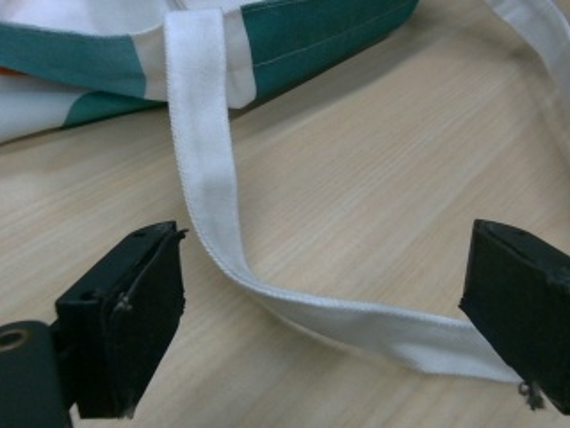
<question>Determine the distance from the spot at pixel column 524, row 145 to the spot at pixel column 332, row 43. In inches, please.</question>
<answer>Somewhere around 4.7 inches.</answer>
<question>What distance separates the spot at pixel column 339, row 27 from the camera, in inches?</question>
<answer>7.9 inches or so.</answer>
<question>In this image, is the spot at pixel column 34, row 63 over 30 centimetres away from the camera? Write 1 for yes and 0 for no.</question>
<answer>0</answer>
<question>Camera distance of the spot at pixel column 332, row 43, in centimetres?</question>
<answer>Roughly 20.7 centimetres.</answer>
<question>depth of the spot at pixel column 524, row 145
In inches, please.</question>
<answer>Somewhere near 8.3 inches.</answer>
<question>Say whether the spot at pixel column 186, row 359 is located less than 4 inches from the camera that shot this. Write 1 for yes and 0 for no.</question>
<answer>0</answer>
